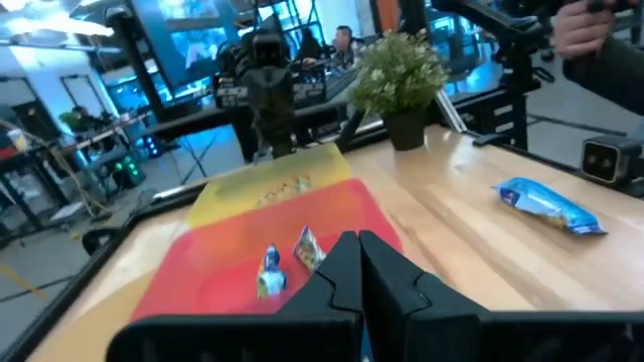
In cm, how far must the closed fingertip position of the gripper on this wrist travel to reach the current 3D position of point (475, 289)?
25.6

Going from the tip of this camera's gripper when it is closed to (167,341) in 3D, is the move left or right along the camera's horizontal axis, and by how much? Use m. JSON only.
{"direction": "left", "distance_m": 0.027}

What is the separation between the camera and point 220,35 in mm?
1519

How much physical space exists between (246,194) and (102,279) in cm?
28.6

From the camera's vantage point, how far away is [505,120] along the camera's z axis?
33.55 inches

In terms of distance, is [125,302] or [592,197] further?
[125,302]

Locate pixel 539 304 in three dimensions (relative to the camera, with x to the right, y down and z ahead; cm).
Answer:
(18.4, 10.2, 27.6)

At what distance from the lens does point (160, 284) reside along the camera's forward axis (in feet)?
1.198

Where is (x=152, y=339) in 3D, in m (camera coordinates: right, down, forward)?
(-0.019, 0.017, 0.036)

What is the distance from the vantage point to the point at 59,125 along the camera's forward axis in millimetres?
4284

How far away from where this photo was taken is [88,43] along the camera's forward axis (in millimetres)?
4466

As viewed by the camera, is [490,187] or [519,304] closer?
[519,304]

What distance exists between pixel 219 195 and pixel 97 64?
524.7 cm

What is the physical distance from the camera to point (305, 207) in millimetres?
461

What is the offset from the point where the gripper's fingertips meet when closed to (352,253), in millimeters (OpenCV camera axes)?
(-3, -1, -24)

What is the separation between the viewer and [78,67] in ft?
14.523

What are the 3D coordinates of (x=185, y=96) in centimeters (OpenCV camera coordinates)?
(-54.7, -34.8, 127.5)

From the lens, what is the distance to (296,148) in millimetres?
771

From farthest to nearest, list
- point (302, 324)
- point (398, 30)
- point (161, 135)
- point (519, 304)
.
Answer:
point (161, 135) → point (398, 30) → point (519, 304) → point (302, 324)

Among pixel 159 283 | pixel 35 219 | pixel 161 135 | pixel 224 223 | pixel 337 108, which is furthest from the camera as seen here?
pixel 35 219

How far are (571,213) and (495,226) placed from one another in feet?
0.246

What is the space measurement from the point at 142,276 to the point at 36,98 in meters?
5.088

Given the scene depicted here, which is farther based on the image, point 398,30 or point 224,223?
point 398,30

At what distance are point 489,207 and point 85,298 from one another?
0.625m

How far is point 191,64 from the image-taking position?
129.6 centimetres

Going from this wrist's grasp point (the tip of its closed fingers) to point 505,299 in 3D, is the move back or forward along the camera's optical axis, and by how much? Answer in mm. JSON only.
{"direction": "forward", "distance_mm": 182}

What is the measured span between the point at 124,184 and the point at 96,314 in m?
4.567
